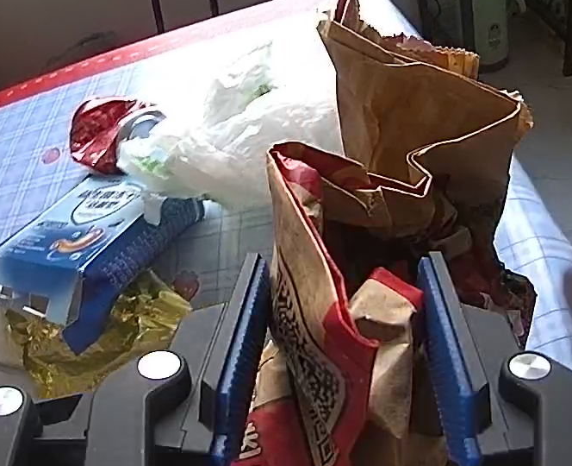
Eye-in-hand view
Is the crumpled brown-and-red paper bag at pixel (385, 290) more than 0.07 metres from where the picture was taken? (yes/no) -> Yes
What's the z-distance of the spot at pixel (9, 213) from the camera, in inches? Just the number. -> 20.4
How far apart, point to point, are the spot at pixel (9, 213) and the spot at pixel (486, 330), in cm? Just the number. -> 54.4
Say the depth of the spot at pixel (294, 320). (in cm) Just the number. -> 10.8
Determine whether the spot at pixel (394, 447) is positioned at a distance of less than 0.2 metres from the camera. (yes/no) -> Yes
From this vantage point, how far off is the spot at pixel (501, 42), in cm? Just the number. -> 136.6
